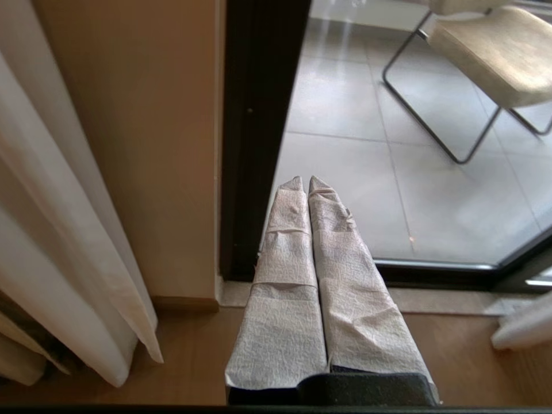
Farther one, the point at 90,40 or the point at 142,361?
the point at 142,361
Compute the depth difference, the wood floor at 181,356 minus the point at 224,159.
0.343 m
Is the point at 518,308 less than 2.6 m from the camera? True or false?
true
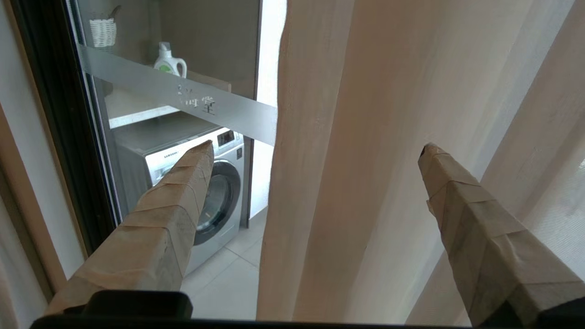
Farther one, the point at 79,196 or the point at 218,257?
the point at 218,257
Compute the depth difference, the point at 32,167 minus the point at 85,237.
-0.176 m
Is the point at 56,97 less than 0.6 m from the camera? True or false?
false
